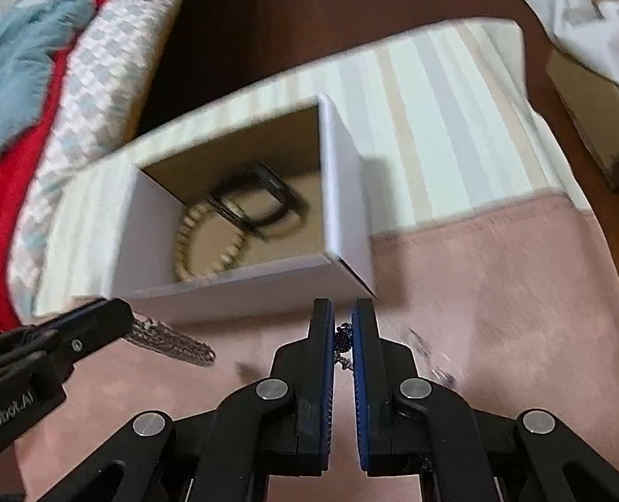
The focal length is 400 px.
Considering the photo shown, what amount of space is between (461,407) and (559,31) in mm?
759

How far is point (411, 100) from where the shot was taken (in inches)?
12.20

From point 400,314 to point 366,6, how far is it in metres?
1.218

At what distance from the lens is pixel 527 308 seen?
0.211m

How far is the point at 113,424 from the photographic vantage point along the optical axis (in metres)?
0.302

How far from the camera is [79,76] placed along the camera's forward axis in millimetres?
627

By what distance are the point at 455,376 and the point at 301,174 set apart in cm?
19.6

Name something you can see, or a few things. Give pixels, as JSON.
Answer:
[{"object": "chain", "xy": [170, 340]}]

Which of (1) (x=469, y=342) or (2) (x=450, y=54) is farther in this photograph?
(2) (x=450, y=54)

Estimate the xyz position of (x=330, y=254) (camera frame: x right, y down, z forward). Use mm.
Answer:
(11, 2, 200)

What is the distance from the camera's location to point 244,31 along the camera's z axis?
1352mm

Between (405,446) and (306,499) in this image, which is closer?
(405,446)

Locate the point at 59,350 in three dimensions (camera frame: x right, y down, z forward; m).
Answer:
(-0.097, 0.041, 0.130)

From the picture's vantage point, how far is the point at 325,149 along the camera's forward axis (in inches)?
9.00

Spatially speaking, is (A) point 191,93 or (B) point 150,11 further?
(A) point 191,93

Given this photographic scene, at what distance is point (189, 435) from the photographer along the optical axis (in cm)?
6.9

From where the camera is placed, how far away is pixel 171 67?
146.5cm

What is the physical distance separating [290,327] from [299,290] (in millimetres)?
44
